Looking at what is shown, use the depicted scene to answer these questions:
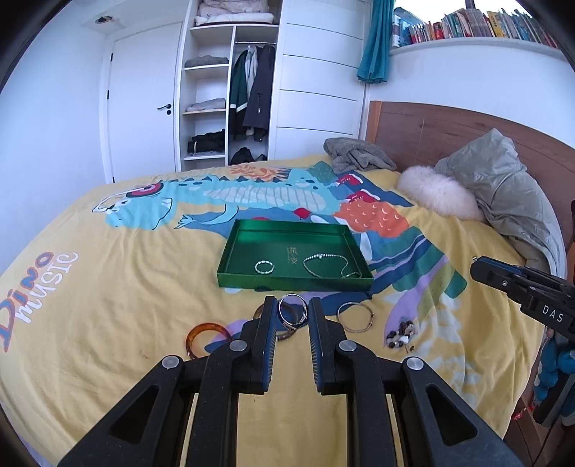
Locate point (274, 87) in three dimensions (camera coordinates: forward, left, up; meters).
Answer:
(1.318, 0.134, 1.152)

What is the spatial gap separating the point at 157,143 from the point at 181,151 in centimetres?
68.7

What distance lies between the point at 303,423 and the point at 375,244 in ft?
1.462

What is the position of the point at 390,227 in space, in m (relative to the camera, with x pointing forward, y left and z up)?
(0.587, -0.278, 0.049)

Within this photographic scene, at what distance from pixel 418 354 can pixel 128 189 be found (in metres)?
1.281

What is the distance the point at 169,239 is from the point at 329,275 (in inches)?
16.12

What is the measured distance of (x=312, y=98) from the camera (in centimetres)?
141.4

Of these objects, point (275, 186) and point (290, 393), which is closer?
point (290, 393)

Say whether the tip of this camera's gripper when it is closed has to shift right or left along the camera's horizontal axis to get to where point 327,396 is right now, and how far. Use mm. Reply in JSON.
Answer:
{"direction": "right", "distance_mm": 48}

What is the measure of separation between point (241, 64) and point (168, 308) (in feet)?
5.833

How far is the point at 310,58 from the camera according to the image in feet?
3.996

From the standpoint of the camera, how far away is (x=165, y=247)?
485 mm

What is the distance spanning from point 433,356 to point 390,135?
4.328 ft

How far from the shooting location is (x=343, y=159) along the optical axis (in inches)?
38.23

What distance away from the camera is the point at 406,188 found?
0.658 metres

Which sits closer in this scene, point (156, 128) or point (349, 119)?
point (349, 119)

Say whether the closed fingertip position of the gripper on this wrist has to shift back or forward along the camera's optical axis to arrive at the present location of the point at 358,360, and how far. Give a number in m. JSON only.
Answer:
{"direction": "back", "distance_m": 0.058}

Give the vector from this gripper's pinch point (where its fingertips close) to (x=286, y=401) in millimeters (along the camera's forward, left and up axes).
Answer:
(110, 7, -173)

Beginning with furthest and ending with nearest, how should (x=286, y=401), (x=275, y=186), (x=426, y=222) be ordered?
(x=275, y=186) > (x=426, y=222) > (x=286, y=401)

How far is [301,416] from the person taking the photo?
22.2 centimetres

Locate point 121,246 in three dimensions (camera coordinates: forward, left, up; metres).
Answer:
(0.461, 0.457, -0.004)

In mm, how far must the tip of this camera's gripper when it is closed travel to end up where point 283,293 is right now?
284

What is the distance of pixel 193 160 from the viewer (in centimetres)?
164.0

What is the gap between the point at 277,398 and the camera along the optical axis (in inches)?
9.61

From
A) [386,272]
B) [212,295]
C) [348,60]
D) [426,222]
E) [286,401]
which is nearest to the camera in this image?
[286,401]

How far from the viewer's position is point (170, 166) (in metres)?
1.951

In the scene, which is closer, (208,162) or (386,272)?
(386,272)
